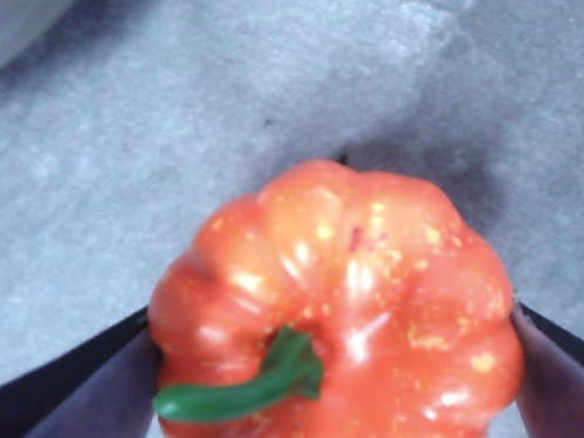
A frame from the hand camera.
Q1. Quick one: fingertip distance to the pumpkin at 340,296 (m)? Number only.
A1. 0.034

